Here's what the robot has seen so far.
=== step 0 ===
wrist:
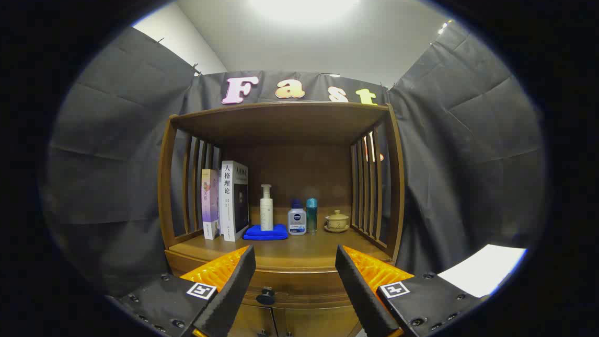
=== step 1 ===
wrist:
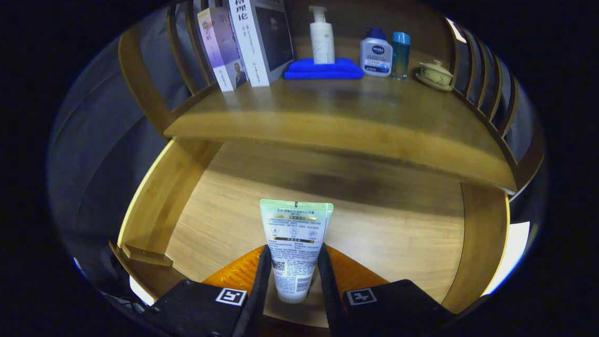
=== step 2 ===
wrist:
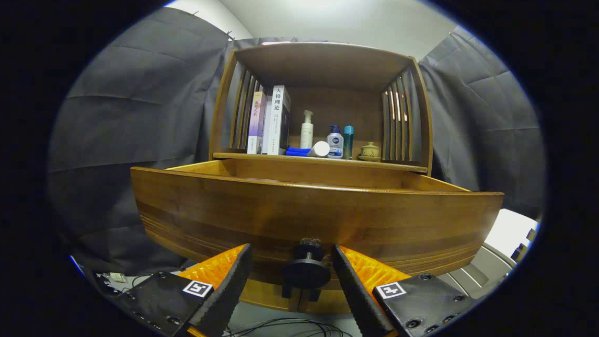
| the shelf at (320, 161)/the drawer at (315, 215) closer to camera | drawer |
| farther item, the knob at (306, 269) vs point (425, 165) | point (425, 165) |
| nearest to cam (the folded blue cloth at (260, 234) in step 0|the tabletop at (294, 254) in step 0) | tabletop |
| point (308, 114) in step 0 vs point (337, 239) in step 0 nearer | point (308, 114) in step 0 |
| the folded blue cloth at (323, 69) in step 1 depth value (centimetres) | 24.8 |
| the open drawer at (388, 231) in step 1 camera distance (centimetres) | 19.4 |
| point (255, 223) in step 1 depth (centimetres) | 22.6 |
